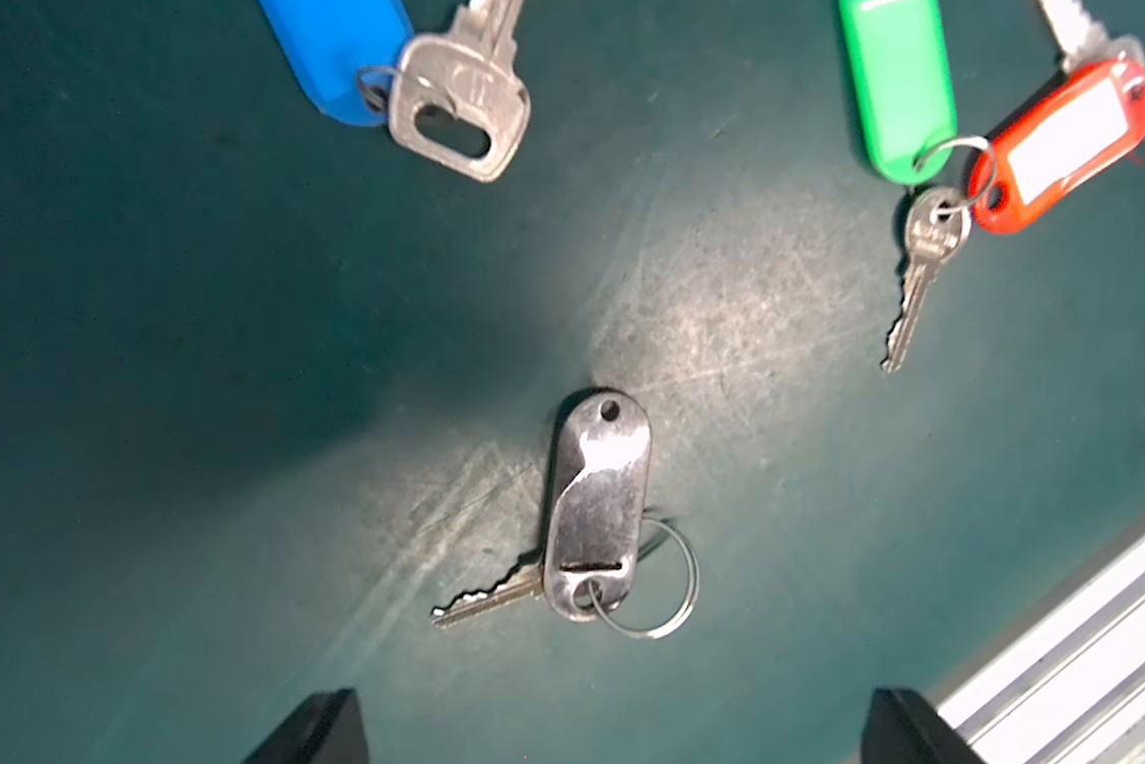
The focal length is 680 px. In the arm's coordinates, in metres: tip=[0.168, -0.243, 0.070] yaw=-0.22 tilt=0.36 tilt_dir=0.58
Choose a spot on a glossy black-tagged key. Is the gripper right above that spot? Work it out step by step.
Glossy black-tagged key: at (592, 501)
Spot straight below the gripper: (549, 483)
Gap right in the image ~ 0.009 m
Gap up in the image ~ -0.005 m
Image right, in the arm's axes = (cos(yaw), sin(yaw)) = (cos(-0.22), sin(-0.22)) = (0.976, -0.218)
Image up, in the arm's axes = (-sin(yaw), cos(yaw)) = (0.218, 0.976)
Move = gap right * image right + gap up * image up = 0.009 * (0.976, -0.218) + (-0.005) * (0.218, 0.976) = (0.008, -0.007) m
New position = tip + move = (0.168, -0.243) + (0.008, -0.007) = (0.176, -0.250) m
Length of the move = sqrt(0.008**2 + (-0.007)**2) = 0.011 m
Lined up (within 0.02 m)? 0.011 < 0.02, so yes
